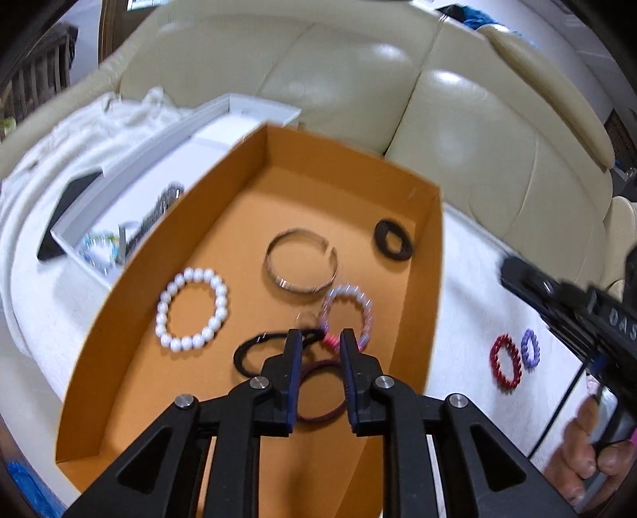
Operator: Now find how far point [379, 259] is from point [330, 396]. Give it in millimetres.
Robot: About 132 mm.
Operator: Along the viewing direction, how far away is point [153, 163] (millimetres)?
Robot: About 235 mm.
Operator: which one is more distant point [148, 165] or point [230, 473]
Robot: Point [148, 165].
